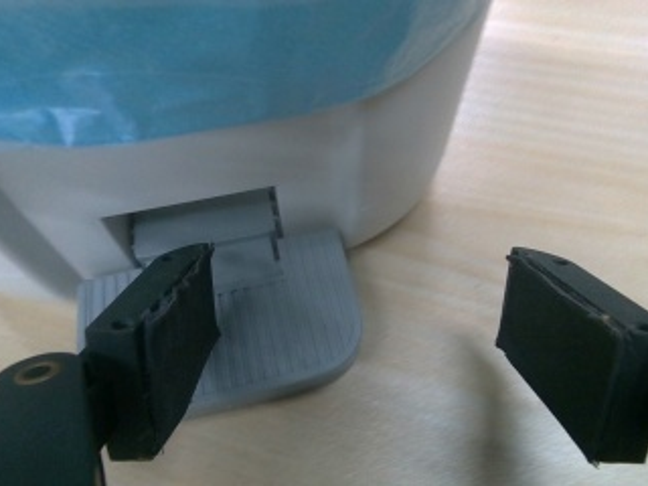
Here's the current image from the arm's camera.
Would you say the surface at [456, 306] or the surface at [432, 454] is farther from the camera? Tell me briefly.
The surface at [456, 306] lies farther out.
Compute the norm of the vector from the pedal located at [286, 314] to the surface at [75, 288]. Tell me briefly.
Around 5.7 centimetres, point to point.
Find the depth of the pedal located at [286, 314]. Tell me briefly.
That's 9.7 centimetres.
